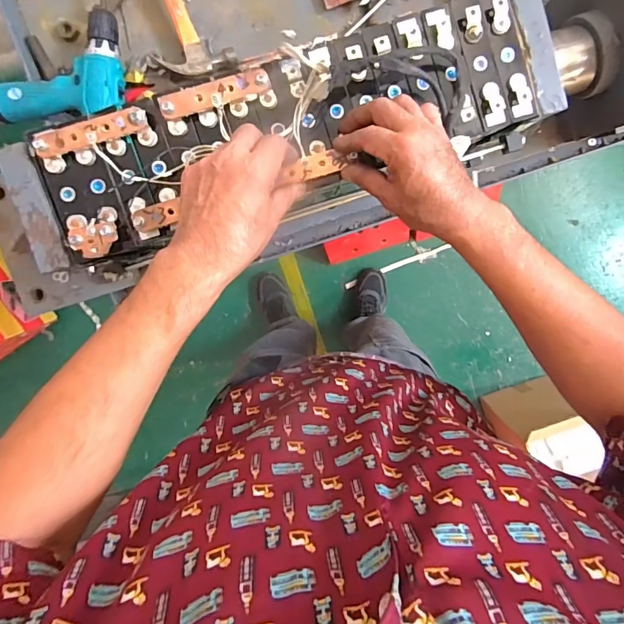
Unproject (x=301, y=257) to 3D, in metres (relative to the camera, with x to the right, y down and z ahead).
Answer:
(-0.030, -0.186, 1.410)

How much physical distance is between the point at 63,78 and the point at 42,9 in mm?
181

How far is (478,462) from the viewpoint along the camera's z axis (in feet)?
0.899

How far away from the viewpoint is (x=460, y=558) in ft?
0.699

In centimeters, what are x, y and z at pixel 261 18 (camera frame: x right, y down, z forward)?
(-8.3, -49.3, 68.0)

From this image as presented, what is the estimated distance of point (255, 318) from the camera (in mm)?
1407

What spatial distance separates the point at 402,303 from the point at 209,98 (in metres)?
1.171

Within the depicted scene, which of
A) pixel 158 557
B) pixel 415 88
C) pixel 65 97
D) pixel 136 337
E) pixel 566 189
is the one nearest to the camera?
pixel 158 557

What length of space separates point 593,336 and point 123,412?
364 mm

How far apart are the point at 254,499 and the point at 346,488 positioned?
5.4 centimetres

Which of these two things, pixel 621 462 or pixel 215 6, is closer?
pixel 621 462

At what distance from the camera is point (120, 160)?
0.431 meters

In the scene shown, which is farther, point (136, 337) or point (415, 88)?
point (415, 88)

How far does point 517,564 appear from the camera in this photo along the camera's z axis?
21.4 cm

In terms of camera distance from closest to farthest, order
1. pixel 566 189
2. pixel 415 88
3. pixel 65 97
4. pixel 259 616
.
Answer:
pixel 259 616, pixel 415 88, pixel 65 97, pixel 566 189

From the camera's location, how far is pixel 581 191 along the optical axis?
4.446 feet

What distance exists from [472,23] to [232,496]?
1.498ft

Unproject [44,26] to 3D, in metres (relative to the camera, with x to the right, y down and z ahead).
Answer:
(-0.427, -0.461, 0.683)

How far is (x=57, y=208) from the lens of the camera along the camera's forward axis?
0.444m

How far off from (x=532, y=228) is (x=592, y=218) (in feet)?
0.702

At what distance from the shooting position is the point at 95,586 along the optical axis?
25.8 cm

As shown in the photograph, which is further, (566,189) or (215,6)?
(566,189)

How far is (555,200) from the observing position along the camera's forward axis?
1362mm
